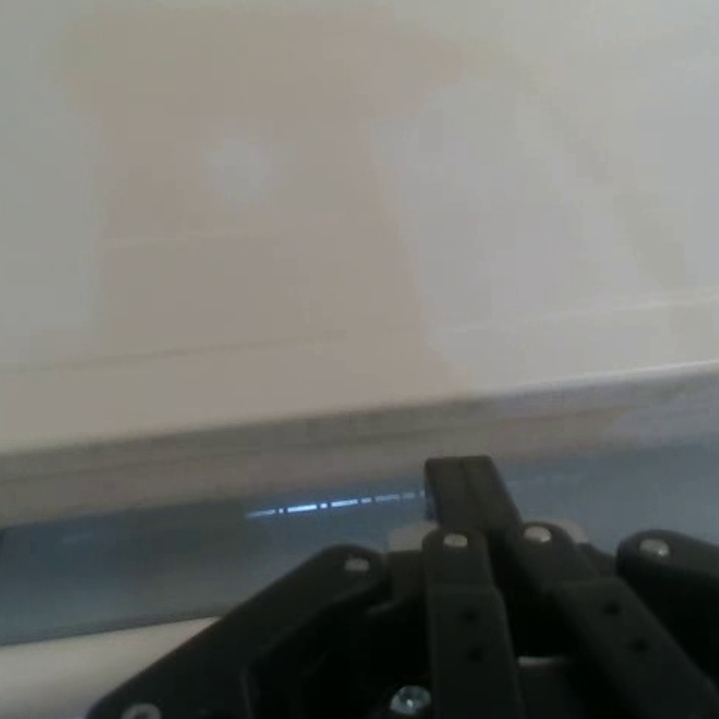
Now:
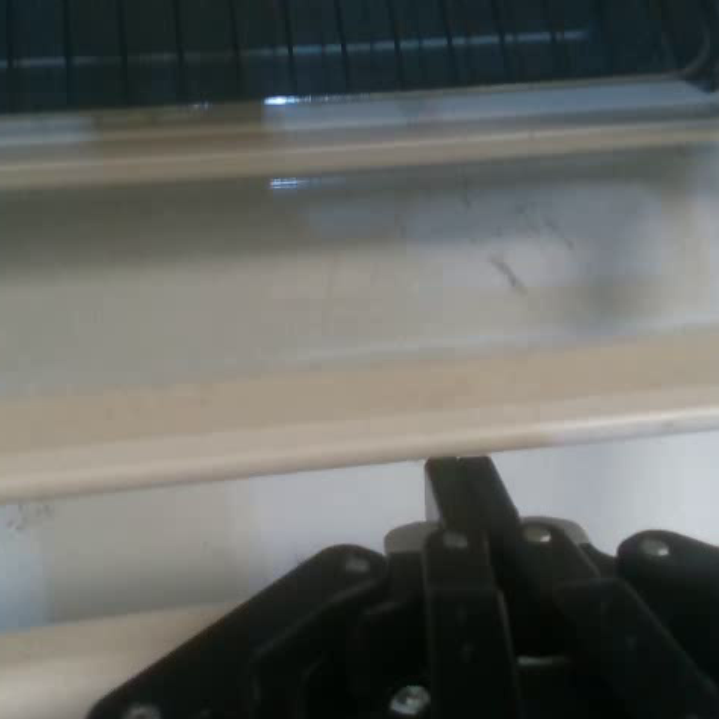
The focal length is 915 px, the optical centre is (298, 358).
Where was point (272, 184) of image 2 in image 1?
hidden
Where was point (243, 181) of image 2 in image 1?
hidden
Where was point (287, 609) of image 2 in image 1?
on the gripper
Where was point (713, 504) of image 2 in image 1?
out of view
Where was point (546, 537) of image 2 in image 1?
on the gripper
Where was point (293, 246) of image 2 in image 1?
hidden
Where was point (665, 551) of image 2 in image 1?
on the gripper
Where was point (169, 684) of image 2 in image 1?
on the gripper
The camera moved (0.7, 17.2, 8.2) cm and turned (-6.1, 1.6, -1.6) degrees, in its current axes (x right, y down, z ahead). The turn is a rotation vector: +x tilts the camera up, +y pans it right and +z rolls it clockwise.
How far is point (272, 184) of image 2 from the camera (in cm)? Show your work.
Same point in image 1: hidden, so can't triangulate
Depth by eye ≈ 43.1 cm
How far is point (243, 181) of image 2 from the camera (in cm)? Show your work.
Same point in image 1: hidden, so can't triangulate
Depth by eye ≈ 43.1 cm
